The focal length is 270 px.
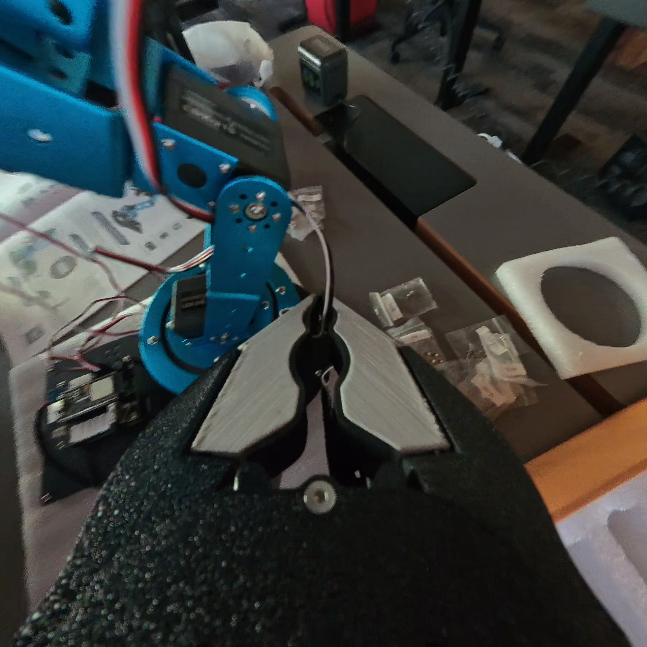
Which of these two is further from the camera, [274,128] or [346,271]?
[346,271]

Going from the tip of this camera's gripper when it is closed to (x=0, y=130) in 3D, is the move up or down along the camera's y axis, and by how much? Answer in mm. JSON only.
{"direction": "up", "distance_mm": 28}

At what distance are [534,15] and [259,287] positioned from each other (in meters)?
3.007

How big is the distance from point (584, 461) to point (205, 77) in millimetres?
275

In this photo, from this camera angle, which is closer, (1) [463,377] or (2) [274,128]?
(2) [274,128]

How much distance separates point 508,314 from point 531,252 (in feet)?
0.259

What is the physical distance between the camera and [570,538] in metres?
0.140

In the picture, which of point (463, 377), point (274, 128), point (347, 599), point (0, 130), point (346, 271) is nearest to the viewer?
point (347, 599)

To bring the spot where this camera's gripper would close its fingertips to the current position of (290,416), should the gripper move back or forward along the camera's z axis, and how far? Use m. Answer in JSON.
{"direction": "back", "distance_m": 0.081}

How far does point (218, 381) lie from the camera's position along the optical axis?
8.2 centimetres

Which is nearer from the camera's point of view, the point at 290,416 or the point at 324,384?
the point at 290,416

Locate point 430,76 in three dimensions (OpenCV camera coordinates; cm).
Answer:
(64.7, -149.3, 164.2)

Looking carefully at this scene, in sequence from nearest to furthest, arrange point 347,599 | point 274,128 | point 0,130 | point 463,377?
point 347,599 < point 0,130 < point 274,128 < point 463,377

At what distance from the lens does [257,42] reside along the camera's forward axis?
17.26 inches

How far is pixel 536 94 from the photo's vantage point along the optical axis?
1.486 meters

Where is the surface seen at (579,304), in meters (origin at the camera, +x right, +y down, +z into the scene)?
(0.248, -0.018, 0.263)

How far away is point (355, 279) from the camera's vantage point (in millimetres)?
300

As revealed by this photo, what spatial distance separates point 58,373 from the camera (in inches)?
10.74

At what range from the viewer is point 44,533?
0.738ft

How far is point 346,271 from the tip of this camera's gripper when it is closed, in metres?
0.161

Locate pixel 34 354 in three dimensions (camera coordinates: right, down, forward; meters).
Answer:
(-0.319, 0.034, 0.300)

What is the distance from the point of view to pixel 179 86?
8.5 centimetres

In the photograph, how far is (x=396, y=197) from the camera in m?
0.343

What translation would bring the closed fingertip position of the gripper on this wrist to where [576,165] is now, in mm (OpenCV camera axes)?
(1169, -714, 1101)

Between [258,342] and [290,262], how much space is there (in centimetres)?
23.3

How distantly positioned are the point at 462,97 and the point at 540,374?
1.873m

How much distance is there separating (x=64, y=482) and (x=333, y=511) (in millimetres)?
304
